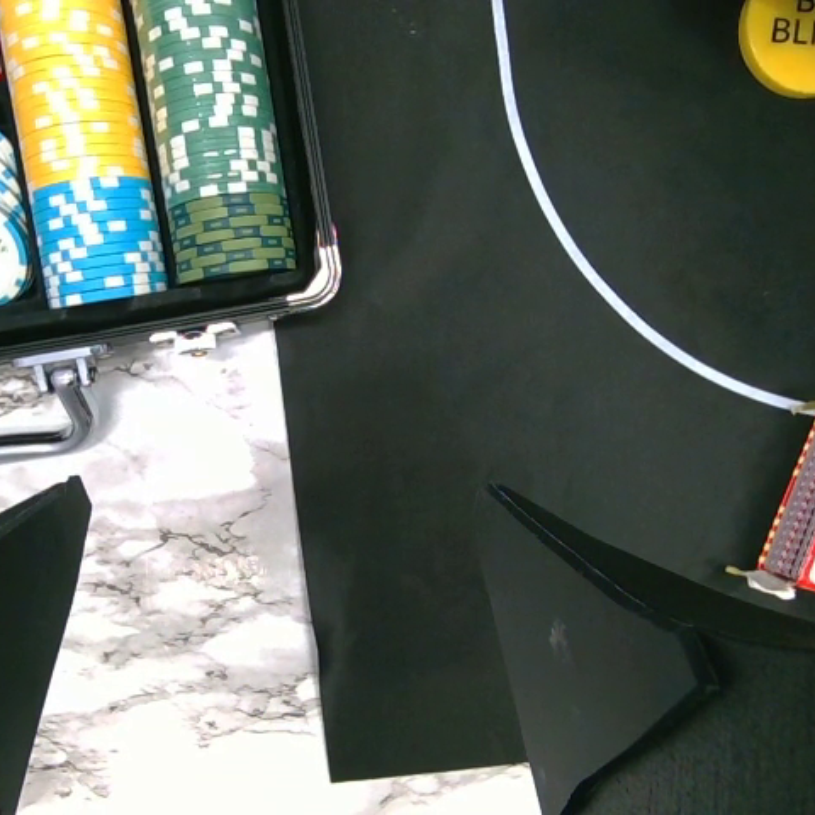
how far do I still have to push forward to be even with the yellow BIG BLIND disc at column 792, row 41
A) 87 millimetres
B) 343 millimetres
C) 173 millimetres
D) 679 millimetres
C
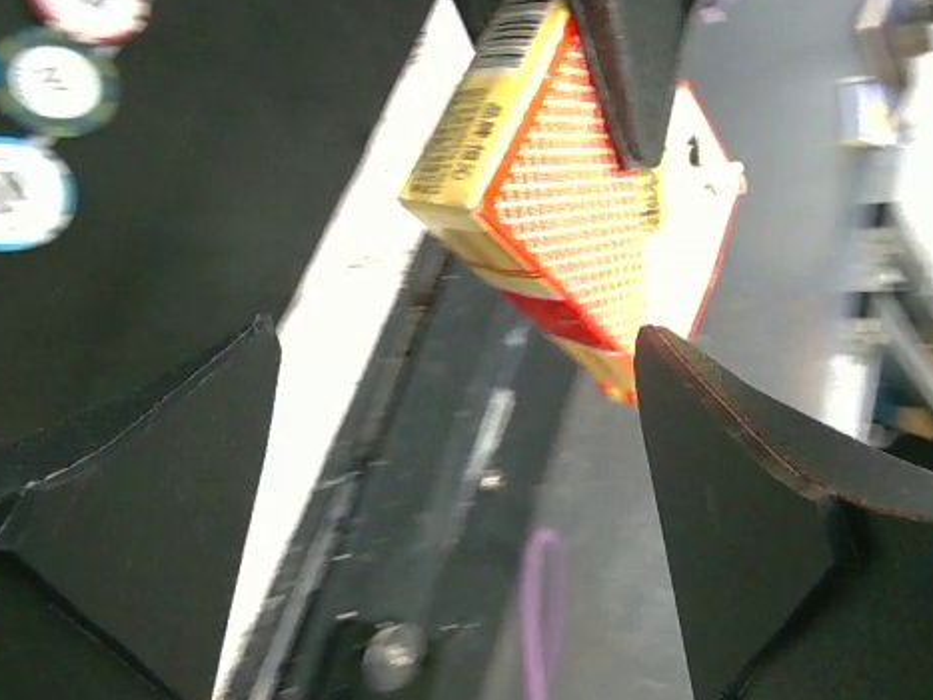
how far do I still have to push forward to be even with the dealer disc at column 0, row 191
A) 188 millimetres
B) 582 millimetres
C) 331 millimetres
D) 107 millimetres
D
